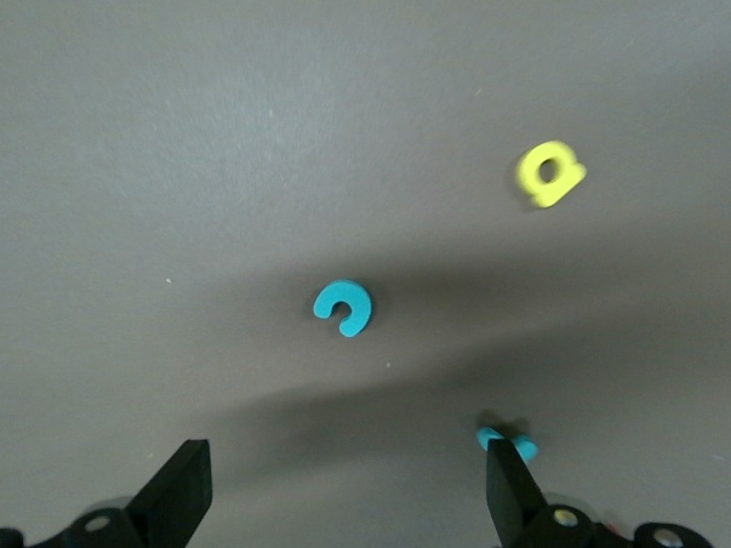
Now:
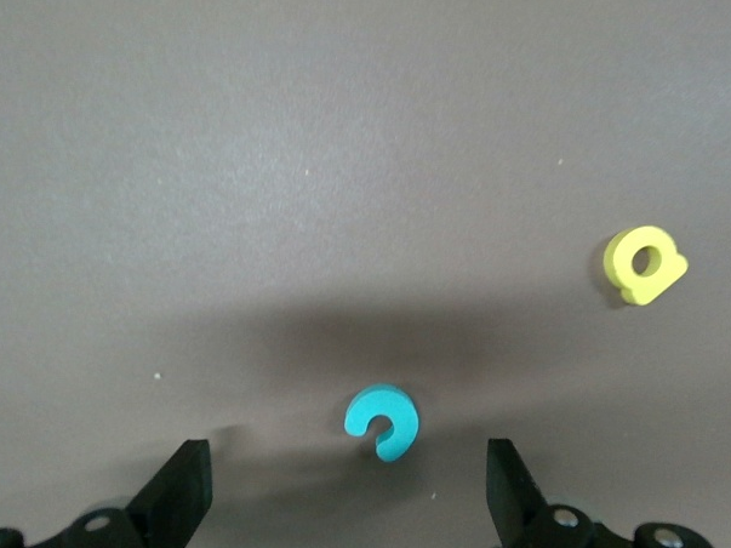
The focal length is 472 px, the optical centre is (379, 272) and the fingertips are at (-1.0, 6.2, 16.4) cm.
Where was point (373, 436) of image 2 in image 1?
[337, 320]
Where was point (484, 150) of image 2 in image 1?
[414, 86]
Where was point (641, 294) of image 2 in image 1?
[547, 198]
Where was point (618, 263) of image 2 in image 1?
[527, 175]
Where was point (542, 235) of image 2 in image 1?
[465, 155]
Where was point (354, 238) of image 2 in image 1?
[313, 163]
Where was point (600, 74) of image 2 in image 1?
[509, 13]
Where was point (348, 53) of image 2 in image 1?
[297, 10]
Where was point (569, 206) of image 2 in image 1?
[486, 129]
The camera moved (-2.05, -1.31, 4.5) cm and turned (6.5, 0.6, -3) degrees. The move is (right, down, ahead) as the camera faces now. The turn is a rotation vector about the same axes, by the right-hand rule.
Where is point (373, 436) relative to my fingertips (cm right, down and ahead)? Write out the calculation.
Match in image 1: (337, 320)
Lens distortion: small
With the camera's turn undone = (337, 320) rotated by (-6.5, -0.6, 3) degrees = (327, 373)
Shift in y = 373 - 436 = -63 px
Pixels from centre = 373 - 272 = 101 px
Depth = (focal length * move down - pixels from centre * move ahead) / shift = (472 * (-1.31) - 101 * 4.5) / (-63) = (-618.32 - 454.5) / (-63) = -1072.82 / (-63) = 17.0 cm
Right of the camera = (x - centre x) * depth / focal length = (373 - 379) * 17.0 / 472 = -0.2 cm
Down from the camera = (y - centre y) * depth / focal length = (436 - 272) * 17.0 / 472 = 5.9 cm
From the fingertips = (right, down, depth) - fingertips = (-0.2, 5.9, 17.0) - (-1.0, 6.2, 16.4) = (0.8, -0.3, 0.6) cm
Would closing now pinch that exact spot? maybe
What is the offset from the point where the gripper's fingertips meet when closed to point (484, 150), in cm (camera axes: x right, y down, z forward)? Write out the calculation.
Match in image 1: (414, 86)
Lens distortion: small
With the camera's turn undone = (414, 86) rotated by (-6.5, -0.6, 3) degrees = (416, 147)
Shift in x = 416 - 484 = -68 px
Pixels from centre = 416 - 379 = 37 px
Depth = (focal length * move right - pixels from centre * move ahead) / shift = (472 * (-2.05) - 37 * 4.5) / (-68) = (-967.6 - 166.5) / (-68) = -1134.1 / (-68) = 16.7 cm
Right of the camera = (x - centre x) * depth / focal length = (484 - 379) * 16.7 / 472 = 3.7 cm
Down from the camera = (y - centre y) * depth / focal length = (150 - 272) * 16.7 / 472 = -4.3 cm
From the fingertips = (right, down, depth) - fingertips = (3.7, -4.3, 16.7) - (-1.0, 6.2, 16.4) = (4.7, -10.5, 0.3) cm
Would closing now pinch that exact spot? no
